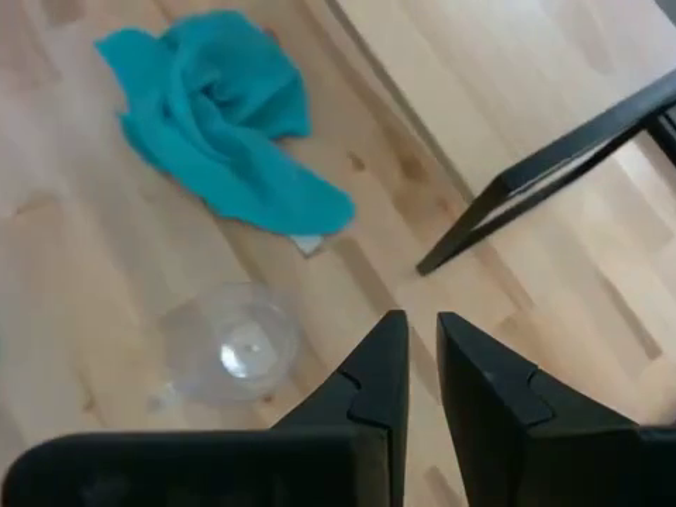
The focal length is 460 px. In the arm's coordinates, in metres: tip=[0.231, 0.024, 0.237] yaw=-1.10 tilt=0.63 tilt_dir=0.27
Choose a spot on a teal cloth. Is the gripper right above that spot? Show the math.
Teal cloth: at (211, 82)
Going straight down, the gripper lands at: (357, 360)
Gap right in the image ≈ -0.114 m
Gap up in the image ≈ 0.196 m
Image right, in the arm's axes = (cos(yaw), sin(yaw)) = (cos(-1.10), sin(-1.10)) = (0.454, -0.891)
Image up, in the arm's axes = (-sin(yaw), cos(yaw)) = (0.891, 0.454)
Move = gap right × image right + gap up × image up = -0.114 × (0.454, -0.891) + 0.196 × (0.891, 0.454) = (0.123, 0.191) m
Goal = tip + move = (0.231, 0.024) + (0.123, 0.191) = (0.354, 0.215) m
Distance to move = √(0.123² + 0.191²) = 0.227 m
Lined up (within 0.02 m)? 0.227 ≥ 0.02, so no
